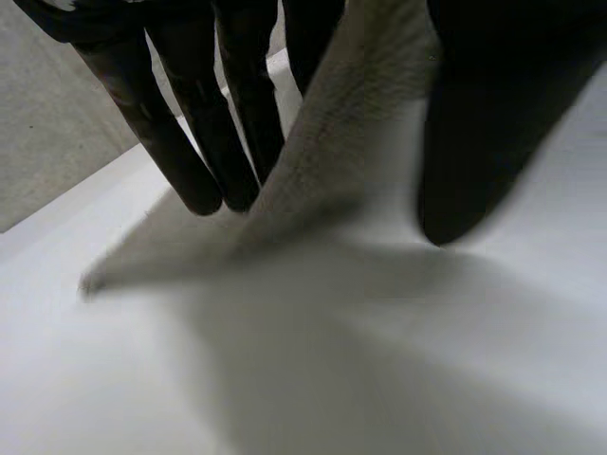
[request] Need depth of point (8, 178) from the camera. No need to be exact.
[reply] 46 centimeters
[request] Depth of point (10, 348) from the viewer? No need to be exact.
[reply] 22 centimeters
[request] Depth of point (45, 96) from the viewer? No need to be exact.
[reply] 48 centimeters
[request] what is distance between point (53, 373) and point (10, 348)
No need to be exact.
[reply] 6 centimeters
[request] How far away from the viewer does point (53, 373) sit? No need to be exact.
[reply] 18 centimeters
[request] What is the depth value of point (64, 91)? No need to be exact.
[reply] 49 centimeters
[request] Report the point-to-point distance between point (94, 209) and point (76, 209). No need to be exact.
[reply] 5 centimeters
[request] What depth would a depth sensor at the camera report for point (94, 209)? No need to be exact.
[reply] 38 centimeters
